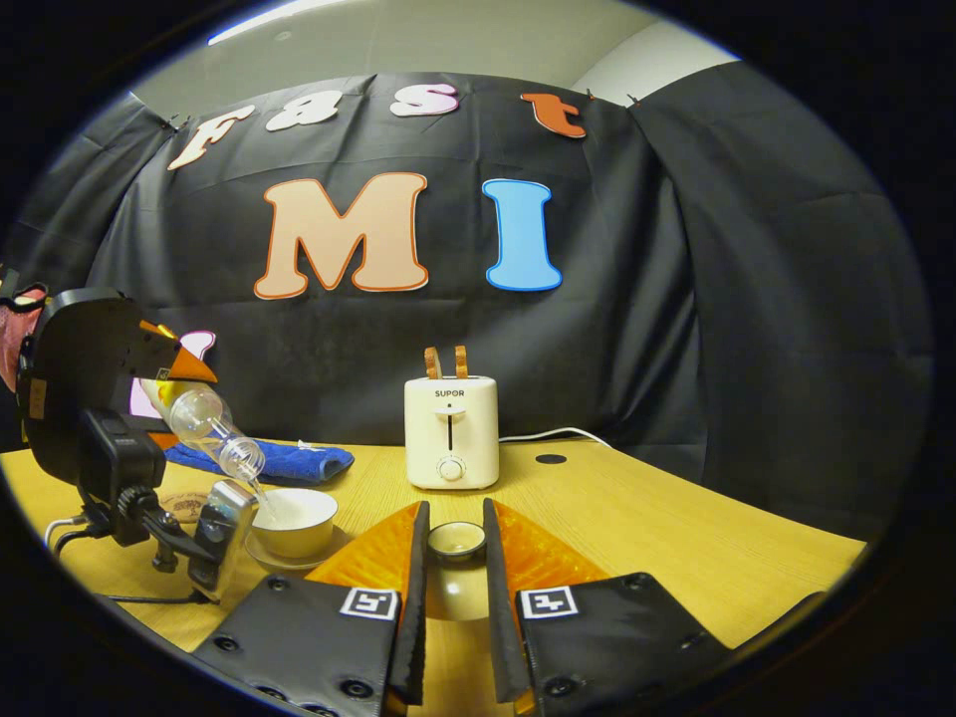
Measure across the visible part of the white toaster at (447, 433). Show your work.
Actual size: about 12.8 cm
Opposite edges: (404, 433), (497, 433)
Size in pixels = 497 - 404 = 93 px
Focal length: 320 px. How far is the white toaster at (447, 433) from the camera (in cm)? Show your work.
Distance = focal length * actual size / size in pixels = 320 * 12.8 / 93 = 44.0 cm
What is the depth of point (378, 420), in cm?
67.2
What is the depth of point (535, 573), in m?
0.079
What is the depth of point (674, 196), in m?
0.581
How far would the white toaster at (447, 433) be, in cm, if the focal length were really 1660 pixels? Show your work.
Distance = focal length * actual size / size in pixels = 1660 * 12.8 / 93 = 228.5 cm
